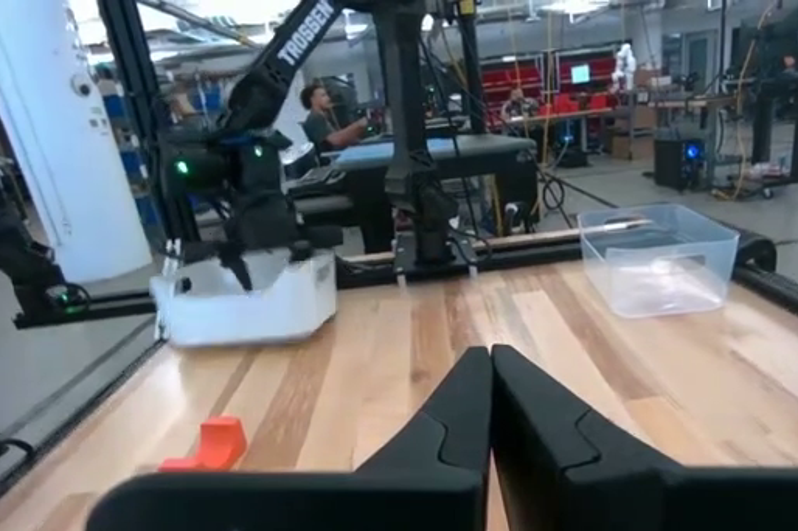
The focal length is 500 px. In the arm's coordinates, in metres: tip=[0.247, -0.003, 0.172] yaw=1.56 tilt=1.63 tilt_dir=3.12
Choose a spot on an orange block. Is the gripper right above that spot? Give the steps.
Orange block: pixel (222, 449)
Spot straight below the gripper: below the picture
Gap right in the picture ≈ -0.201 m
Gap up in the picture ≈ 0.234 m
Picture right, in the arm's axes = (cos(yaw), sin(yaw)) = (cos(1.56), sin(1.56)) = (0.011, 1.000)
Picture up, in the arm's axes = (-sin(yaw), cos(yaw)) = (-1.000, 0.011)
Move = gap right * picture right + gap up * picture up = -0.201 * (0.011, 1.000) + 0.234 * (-1.000, 0.011) = (-0.236, -0.198) m
New position = tip + move = (0.247, -0.003) + (-0.236, -0.198) = (0.011, -0.201) m
Distance to move = sqrt((-0.236)^2 + (-0.198)^2) = 0.308 m
Lined up (within 0.02 m)? 0.308 >= 0.02, so no
